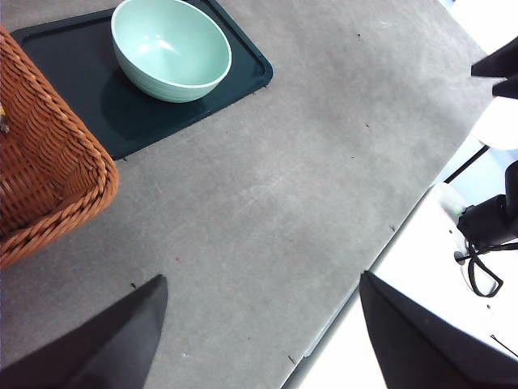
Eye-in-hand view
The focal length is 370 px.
Before grasping the wicker basket at pixel column 58, row 176, does the gripper need to go left? (yes/no) yes
Project the fingertip-to-wicker basket at pixel column 58, row 176 vector onto the approach axis: how long is it (cm)? 18.6 cm
